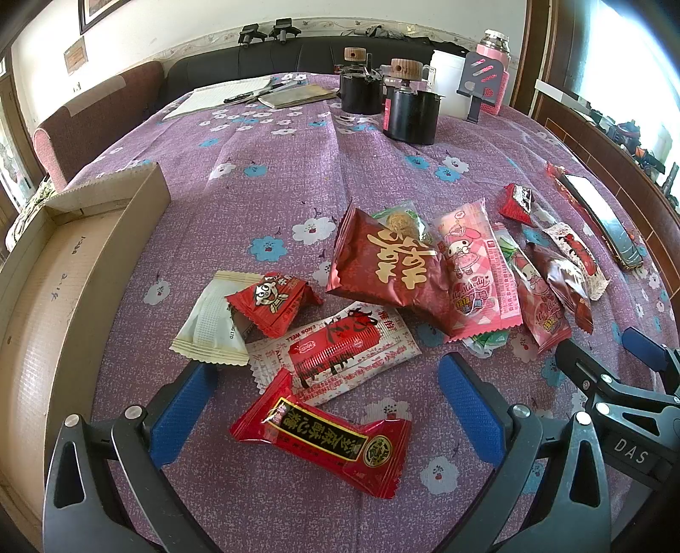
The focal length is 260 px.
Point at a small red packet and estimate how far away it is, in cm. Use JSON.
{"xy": [271, 304], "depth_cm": 11.3}
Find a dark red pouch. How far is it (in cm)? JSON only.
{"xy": [383, 260], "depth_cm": 11.4}
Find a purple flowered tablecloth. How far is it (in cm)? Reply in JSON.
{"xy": [263, 141], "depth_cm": 24.0}
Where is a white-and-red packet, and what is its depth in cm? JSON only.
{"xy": [335, 353], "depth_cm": 10.6}
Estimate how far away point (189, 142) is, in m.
0.262
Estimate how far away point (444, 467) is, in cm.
8.2
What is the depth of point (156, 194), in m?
0.162
